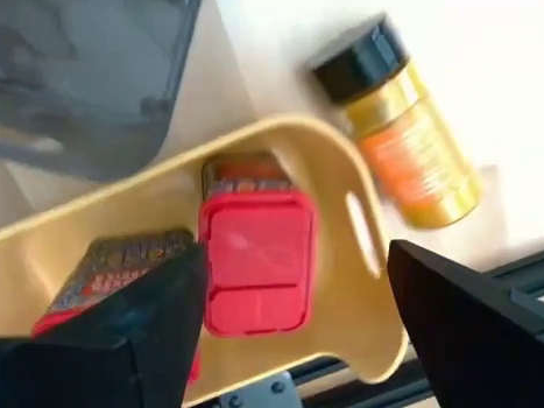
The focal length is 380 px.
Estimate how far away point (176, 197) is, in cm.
22.7
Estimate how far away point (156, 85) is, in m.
0.206
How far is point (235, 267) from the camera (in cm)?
15.8
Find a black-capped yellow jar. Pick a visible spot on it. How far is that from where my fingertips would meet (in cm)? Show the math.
Where the fingertips would meet: at (294, 263), depth ~ 10.9 cm
Black-capped yellow jar: at (405, 127), depth ~ 18.6 cm
Ahead = object depth - fingertip depth = 18.6 - 10.9 = 7.7 cm
Right of the fingertips ~ 6.3 cm
Down from the fingertips ~ -5.4 cm
Distance = sqrt(ahead**2 + right**2 + down**2) = sqrt(7.7**2 + 6.3**2 + (-5.4)**2) = 11.3 cm
